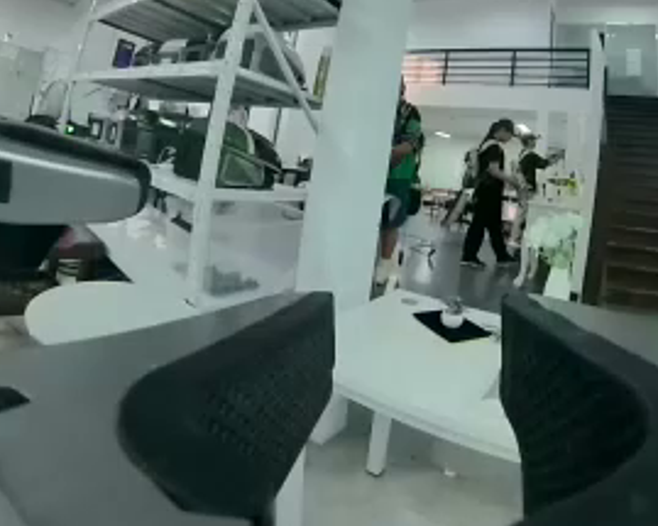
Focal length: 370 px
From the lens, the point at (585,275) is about 2.55 m away.
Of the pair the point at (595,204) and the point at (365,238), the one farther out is the point at (595,204).
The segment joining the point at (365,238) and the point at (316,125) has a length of 0.51 m.
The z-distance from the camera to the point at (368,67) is 1.29 m.
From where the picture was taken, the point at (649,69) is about 3.94 m away.
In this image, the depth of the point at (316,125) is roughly 1.45 m.
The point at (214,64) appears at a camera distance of 1.13 m.
